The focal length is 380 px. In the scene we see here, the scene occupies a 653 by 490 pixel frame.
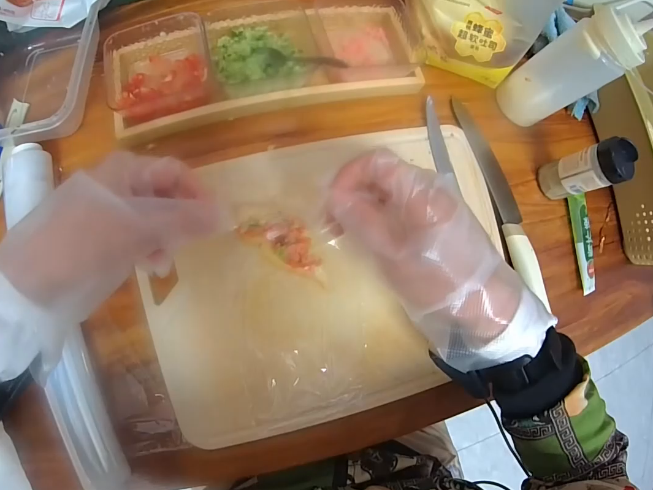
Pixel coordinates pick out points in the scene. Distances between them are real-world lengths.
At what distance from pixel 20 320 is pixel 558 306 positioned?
1.567 feet

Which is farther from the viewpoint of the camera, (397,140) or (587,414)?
(397,140)

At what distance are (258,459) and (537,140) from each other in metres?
0.45

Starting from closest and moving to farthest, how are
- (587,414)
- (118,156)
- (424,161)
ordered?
(118,156)
(587,414)
(424,161)

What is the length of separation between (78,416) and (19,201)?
0.19m

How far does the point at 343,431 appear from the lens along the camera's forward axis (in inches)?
12.18

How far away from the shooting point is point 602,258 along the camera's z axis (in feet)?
1.26

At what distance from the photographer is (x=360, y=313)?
12.68 inches

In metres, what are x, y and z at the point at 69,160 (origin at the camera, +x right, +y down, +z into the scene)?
(-0.241, -0.090, 0.294)

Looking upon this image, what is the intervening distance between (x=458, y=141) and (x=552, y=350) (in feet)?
0.73

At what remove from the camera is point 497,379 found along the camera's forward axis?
233 millimetres

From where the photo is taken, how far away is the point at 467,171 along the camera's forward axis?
351mm

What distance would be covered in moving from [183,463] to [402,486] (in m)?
0.21

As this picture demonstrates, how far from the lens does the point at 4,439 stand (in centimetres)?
21.8

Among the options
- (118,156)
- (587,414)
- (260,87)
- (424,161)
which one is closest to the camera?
(118,156)

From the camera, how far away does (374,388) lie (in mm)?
314

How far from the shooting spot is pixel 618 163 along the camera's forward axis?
0.26 m

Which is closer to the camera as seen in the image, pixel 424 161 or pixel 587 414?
pixel 587 414

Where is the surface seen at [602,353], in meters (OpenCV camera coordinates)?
(1.160, 0.397, 1.208)

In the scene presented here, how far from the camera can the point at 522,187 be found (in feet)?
1.21

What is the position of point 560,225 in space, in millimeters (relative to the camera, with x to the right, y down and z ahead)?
(269, -31, 375)

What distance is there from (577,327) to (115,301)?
0.49 meters

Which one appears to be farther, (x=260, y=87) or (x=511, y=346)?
(x=260, y=87)
